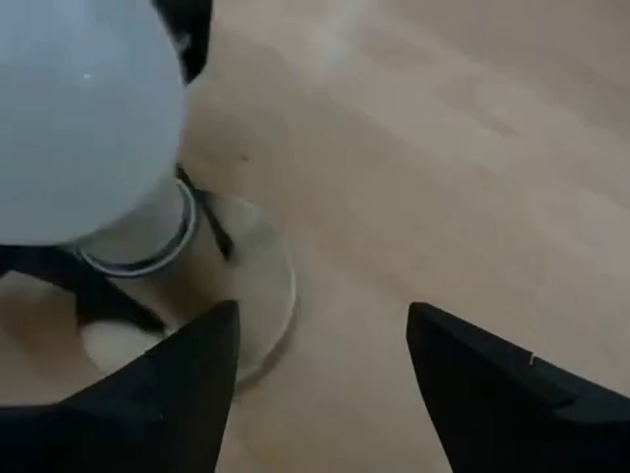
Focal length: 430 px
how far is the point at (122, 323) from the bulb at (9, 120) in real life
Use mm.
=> Around 147 mm.
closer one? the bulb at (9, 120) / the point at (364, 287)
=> The bulb at (9, 120).
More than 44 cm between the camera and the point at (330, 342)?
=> No.
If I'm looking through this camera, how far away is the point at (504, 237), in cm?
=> Around 23.7 cm.
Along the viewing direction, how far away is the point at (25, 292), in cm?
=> Around 20.4 cm.
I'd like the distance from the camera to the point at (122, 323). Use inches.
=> Around 7.5 in.
